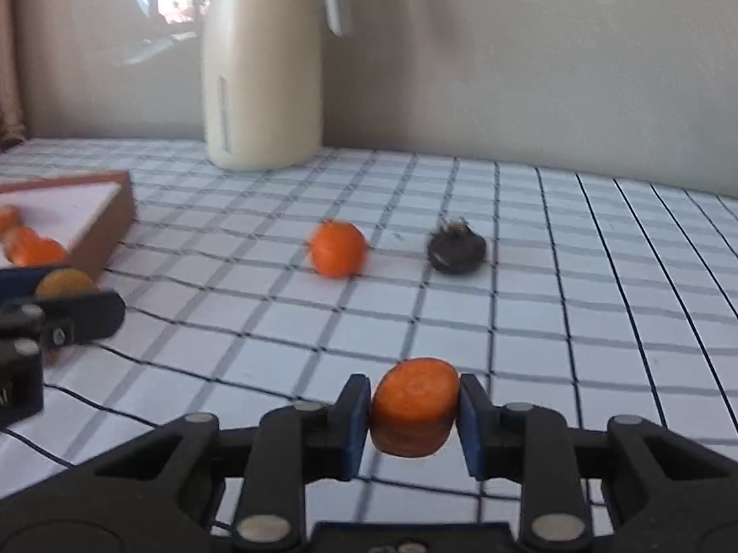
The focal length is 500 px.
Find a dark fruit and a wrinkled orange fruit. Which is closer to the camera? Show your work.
Dark fruit: pixel (456, 250), depth: about 34.8 cm
Wrinkled orange fruit: pixel (415, 400), depth: about 12.9 cm
Compare the depths: 12.9 < 34.8
Closer to the camera: wrinkled orange fruit
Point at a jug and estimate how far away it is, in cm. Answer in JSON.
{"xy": [263, 26], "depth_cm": 44.8}
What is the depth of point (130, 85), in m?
0.642
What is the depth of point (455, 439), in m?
0.221
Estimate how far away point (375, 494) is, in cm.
19.7
